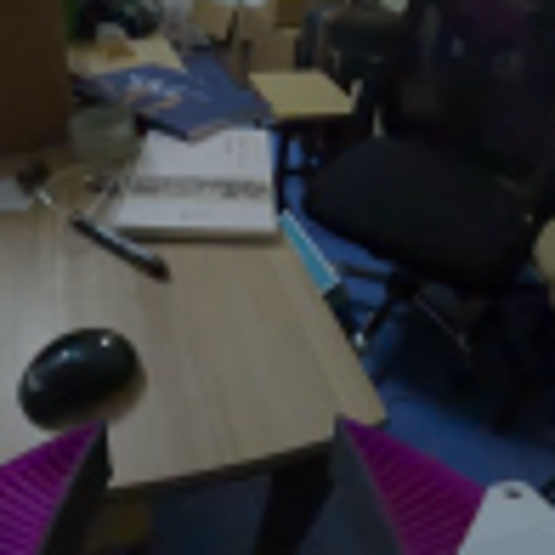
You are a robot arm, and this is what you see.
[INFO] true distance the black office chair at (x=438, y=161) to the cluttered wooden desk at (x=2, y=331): 1201 millimetres
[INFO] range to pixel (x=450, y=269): 1015 millimetres
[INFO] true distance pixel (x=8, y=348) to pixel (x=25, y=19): 442 millimetres
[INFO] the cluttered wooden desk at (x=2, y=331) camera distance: 411 millimetres
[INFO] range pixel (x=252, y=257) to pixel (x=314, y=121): 1183 millimetres
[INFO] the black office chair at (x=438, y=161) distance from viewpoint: 1307 millimetres
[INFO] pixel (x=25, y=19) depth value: 533 millimetres
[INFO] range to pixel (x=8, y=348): 398 millimetres
